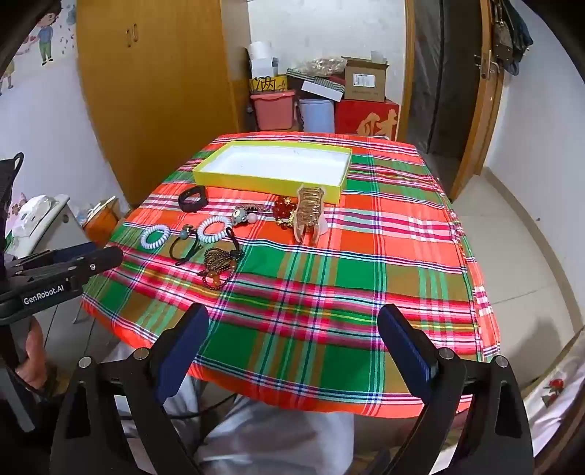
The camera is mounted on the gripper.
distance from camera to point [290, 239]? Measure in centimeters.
About 29.2 cm from the camera.
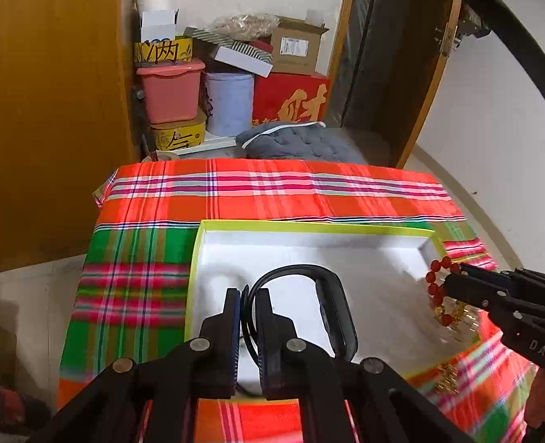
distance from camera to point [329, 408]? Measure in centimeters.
About 4.8 cm from the camera.
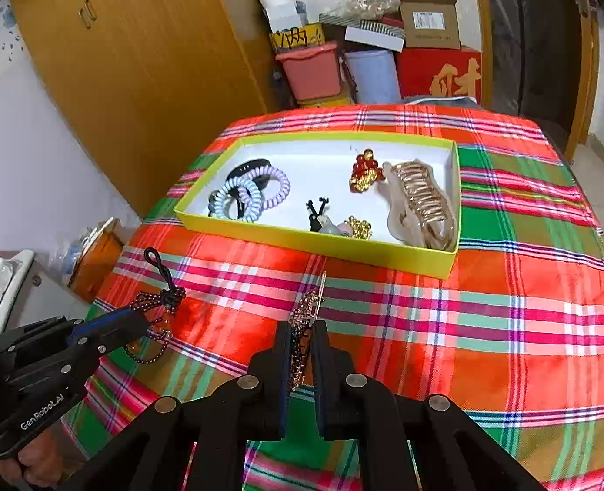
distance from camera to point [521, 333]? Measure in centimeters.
About 13.4 cm from the camera.
